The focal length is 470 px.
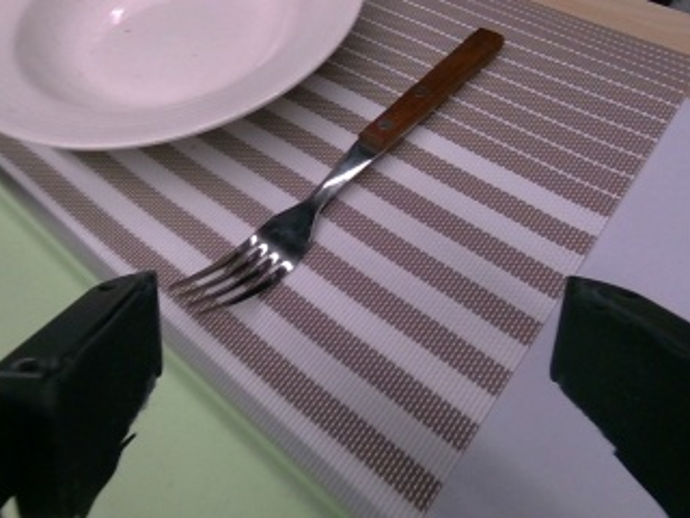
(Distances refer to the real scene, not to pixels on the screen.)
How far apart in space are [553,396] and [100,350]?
5.87 inches

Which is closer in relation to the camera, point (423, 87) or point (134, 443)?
point (134, 443)

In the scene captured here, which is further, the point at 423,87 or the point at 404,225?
the point at 423,87

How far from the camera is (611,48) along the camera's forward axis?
0.26 meters

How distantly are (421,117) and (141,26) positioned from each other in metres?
0.17

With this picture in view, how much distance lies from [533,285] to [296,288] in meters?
0.09

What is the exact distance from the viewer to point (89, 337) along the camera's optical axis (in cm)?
6.5

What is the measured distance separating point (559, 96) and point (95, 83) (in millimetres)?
235

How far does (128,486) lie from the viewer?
0.15m

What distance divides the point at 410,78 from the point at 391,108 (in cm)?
3.8

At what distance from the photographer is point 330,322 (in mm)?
179

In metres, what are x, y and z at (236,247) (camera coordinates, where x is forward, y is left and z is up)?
(0.195, 0.046, 0.005)

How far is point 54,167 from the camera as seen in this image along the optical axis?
0.22 m

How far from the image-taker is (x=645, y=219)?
199 mm

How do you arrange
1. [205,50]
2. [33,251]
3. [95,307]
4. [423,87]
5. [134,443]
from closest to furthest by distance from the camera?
[95,307], [134,443], [33,251], [423,87], [205,50]

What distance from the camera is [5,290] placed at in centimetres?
18.5

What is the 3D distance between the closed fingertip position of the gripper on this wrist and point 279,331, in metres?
0.07

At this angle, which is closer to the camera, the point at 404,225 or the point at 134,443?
the point at 134,443

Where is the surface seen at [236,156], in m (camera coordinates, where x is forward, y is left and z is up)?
(0.221, 0.052, 0.049)

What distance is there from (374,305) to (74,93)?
0.595 feet

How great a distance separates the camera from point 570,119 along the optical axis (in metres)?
0.23

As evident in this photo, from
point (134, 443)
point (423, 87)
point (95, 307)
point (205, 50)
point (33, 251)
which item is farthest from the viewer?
point (205, 50)

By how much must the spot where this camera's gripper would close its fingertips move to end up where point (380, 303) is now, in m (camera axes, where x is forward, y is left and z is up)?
(0.070, -0.013, -0.011)

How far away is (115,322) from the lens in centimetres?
7.2

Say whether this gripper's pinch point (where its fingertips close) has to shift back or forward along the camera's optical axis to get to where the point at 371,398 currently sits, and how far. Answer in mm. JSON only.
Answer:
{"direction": "forward", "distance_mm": 53}

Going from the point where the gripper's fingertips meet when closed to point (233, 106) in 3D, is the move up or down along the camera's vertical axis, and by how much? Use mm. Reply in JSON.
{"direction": "up", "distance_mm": 69}

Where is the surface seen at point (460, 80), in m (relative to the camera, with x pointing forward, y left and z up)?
(0.232, -0.055, 0.086)
